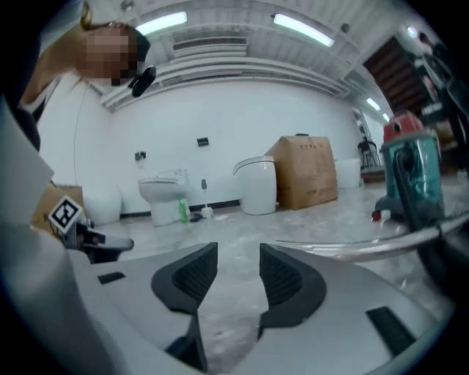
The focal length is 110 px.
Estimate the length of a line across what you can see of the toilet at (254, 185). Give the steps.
Real size: about 31.3 cm
Edge pixels: (240, 188), (276, 183)
Size in the image = sqrt((276 - 240)^2 + (188 - 183)^2) = 36 px
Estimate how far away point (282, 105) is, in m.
1.834
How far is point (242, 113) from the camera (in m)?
1.746
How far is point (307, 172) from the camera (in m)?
0.861
